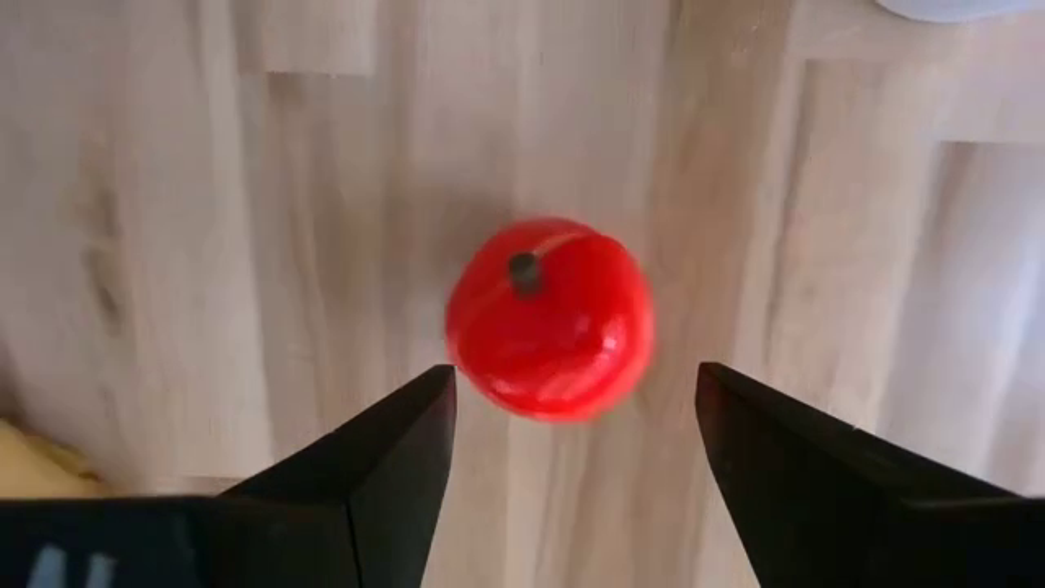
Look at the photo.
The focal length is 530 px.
In the real world, how wide is the red toy tomato at (549,309)? Measure in inches.
2.2 inches
